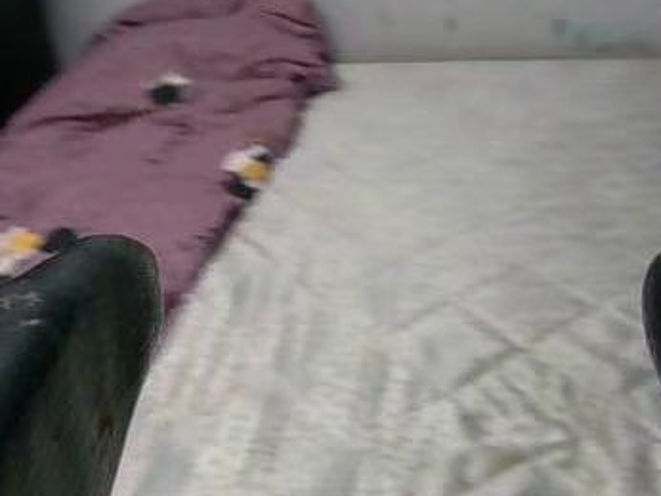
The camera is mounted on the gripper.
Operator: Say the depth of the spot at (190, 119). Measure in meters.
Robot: 1.106
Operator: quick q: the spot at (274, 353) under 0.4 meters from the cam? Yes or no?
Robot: No
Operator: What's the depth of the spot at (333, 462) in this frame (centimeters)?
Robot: 59.6
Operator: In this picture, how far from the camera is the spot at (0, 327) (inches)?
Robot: 2.9
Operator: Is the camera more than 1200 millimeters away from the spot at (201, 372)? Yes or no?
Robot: No
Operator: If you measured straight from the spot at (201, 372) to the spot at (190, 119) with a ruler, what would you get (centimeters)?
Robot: 50.8
